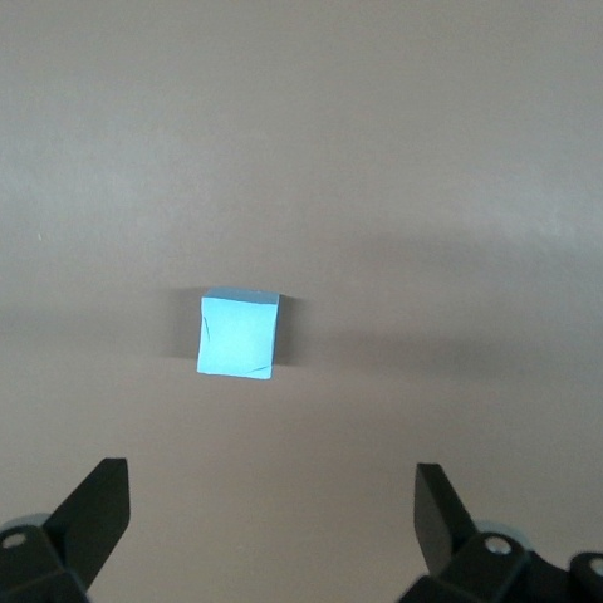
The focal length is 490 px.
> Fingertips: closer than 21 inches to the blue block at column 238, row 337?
Yes
